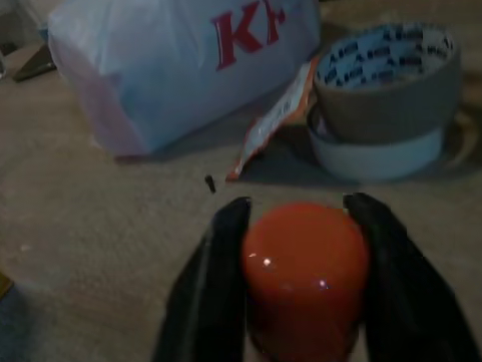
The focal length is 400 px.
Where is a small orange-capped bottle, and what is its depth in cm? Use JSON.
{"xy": [304, 274], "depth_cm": 7.3}
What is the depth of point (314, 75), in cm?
21.3
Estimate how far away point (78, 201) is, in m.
0.281
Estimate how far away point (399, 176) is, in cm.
21.1
